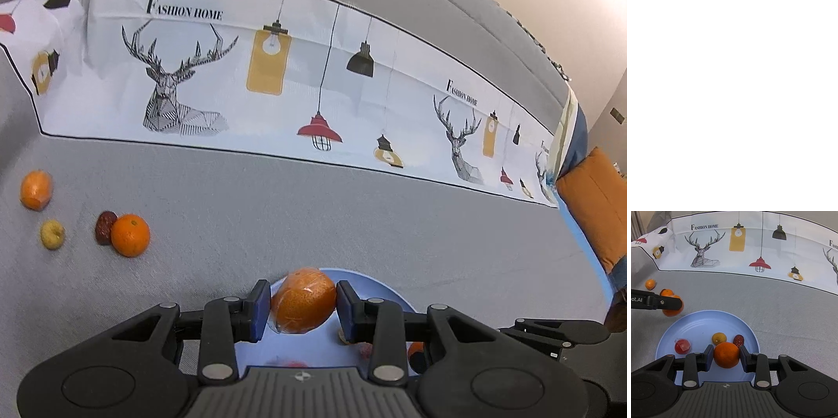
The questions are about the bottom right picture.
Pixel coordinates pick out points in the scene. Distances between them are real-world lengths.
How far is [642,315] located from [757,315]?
12.85 inches

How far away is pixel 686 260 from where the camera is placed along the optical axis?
0.478 m

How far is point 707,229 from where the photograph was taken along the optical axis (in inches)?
17.54

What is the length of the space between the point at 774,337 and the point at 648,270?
51.1 cm

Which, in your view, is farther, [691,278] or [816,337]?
[691,278]

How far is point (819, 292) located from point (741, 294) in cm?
27.8

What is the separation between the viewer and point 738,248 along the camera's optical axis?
446 millimetres

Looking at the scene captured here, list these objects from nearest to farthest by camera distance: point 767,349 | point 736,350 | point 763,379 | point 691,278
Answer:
1. point 763,379
2. point 736,350
3. point 767,349
4. point 691,278

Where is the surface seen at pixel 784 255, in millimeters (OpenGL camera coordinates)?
(196, 227, -417)

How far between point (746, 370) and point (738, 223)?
52.8 centimetres

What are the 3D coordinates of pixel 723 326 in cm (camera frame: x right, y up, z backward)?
(-2.4, -2.7, -26.6)

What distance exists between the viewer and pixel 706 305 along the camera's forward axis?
0.319 metres

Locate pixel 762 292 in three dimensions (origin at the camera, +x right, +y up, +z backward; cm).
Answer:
(8.1, 6.5, -34.9)

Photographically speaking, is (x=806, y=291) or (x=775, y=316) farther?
(x=806, y=291)

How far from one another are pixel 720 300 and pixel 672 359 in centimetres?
26.0

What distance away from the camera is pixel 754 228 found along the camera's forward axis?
0.405m

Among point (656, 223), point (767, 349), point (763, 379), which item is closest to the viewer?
point (763, 379)

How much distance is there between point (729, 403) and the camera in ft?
0.138

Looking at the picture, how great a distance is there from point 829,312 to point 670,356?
404mm

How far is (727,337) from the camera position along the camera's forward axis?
0.788ft

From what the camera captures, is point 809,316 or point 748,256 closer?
point 809,316

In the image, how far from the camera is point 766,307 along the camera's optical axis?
311 mm

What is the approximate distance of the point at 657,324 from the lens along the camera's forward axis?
27.6 cm
